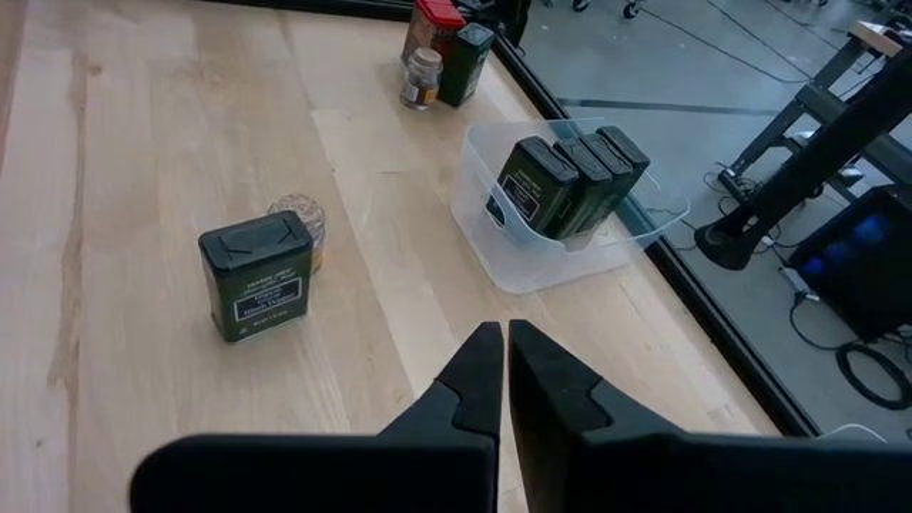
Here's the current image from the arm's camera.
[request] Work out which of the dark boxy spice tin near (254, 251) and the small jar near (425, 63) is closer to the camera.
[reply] The dark boxy spice tin.
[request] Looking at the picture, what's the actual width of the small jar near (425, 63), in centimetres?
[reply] About 4.0 cm.
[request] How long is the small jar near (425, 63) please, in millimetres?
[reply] About 64 mm.
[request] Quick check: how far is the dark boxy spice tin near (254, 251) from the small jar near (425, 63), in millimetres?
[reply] About 332 mm.
